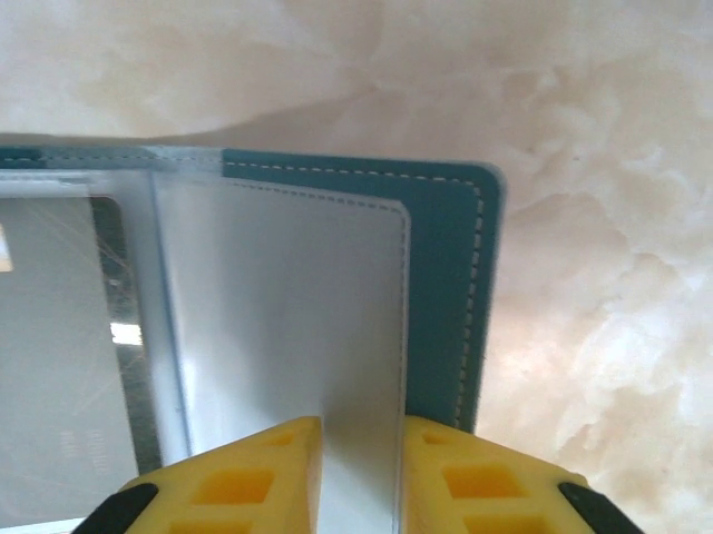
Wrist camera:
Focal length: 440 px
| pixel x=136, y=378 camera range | 10.6 cm |
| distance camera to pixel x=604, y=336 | 14.4 cm |
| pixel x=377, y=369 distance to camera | 7.8 cm |
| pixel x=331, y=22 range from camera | 9.9 cm |
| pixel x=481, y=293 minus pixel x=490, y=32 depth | -3.1 cm |
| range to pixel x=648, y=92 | 11.9 cm |
